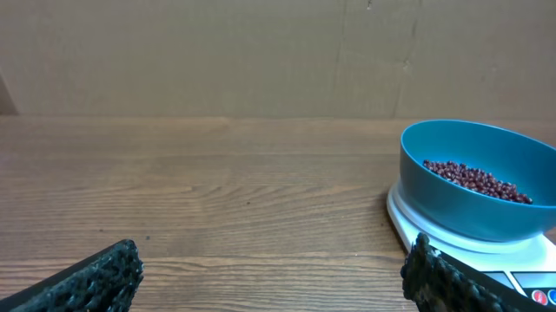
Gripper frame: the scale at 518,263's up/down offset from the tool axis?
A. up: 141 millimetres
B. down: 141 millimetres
B.
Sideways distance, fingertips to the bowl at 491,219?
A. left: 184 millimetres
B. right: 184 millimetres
B.
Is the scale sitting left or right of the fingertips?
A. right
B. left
A.
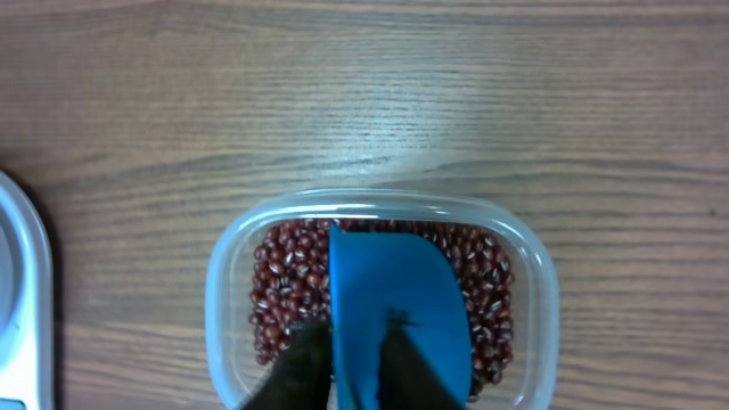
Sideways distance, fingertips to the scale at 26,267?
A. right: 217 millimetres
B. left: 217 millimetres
B.
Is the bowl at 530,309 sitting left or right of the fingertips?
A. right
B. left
A.
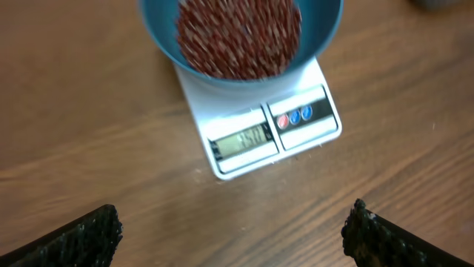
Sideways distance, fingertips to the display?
right: 7 millimetres
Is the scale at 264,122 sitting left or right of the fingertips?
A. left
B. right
B.
